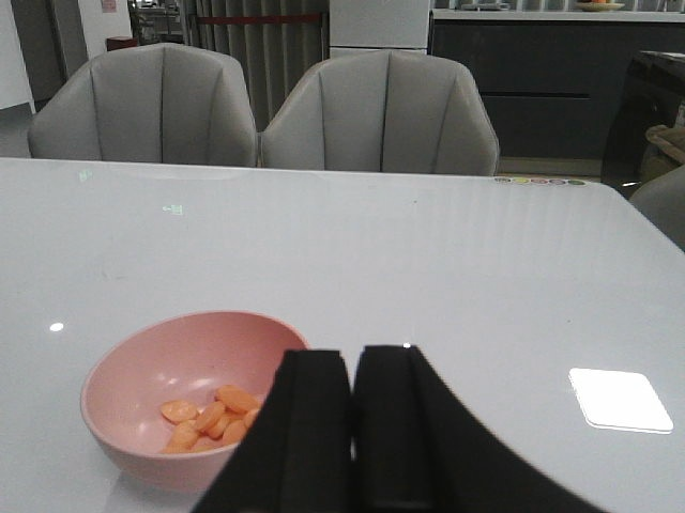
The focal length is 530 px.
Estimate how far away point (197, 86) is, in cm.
115.7
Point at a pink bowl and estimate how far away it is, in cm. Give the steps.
Pixel: (188, 355)
Opposite edges: (122, 468), (233, 311)
Span in pixels = √((233 - 122)² + (468 - 311)²) = 192 px
Physical span ≈ 12.6 cm
Depth = focal length · physical span / span in pixels = 530 · 12.6 / 192 = 34.8 cm
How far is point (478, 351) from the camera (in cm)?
43.7
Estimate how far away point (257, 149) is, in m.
1.086
